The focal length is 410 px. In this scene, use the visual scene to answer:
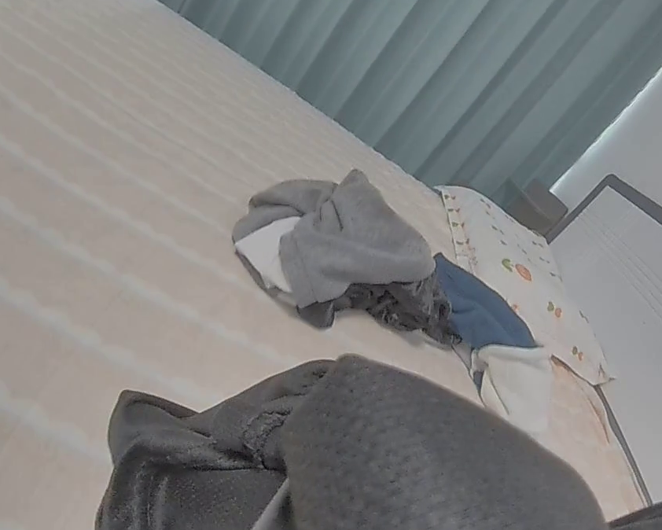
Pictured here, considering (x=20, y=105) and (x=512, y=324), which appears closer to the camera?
(x=20, y=105)

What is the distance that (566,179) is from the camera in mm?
1533

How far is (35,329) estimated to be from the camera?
0.264 m

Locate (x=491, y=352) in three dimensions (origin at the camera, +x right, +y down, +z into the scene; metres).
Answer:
(0.227, 0.125, 0.549)

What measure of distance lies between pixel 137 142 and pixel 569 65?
1.585 metres

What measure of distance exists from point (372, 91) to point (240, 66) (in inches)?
22.96

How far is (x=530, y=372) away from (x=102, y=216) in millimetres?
556

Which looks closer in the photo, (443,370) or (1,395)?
(1,395)

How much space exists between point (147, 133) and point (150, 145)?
0.107 feet

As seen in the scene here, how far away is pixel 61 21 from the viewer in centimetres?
63.6

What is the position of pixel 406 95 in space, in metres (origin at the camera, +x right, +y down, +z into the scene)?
(0.293, -0.660, 1.501)

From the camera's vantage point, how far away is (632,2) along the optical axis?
1.166 meters

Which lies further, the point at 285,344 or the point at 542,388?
the point at 542,388

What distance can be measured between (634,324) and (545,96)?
3.332 feet

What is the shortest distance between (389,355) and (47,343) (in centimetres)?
38.0

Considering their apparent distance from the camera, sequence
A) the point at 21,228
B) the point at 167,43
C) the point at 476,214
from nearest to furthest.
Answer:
the point at 21,228 → the point at 167,43 → the point at 476,214

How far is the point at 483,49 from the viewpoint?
4.495ft

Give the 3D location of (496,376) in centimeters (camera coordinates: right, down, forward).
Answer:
(23.2, 15.8, 54.0)

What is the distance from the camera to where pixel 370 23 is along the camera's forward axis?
138.8cm

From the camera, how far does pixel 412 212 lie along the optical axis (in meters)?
1.018

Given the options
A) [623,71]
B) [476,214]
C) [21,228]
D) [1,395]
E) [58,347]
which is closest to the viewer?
[1,395]

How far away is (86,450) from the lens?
0.759 ft

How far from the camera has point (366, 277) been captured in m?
0.470
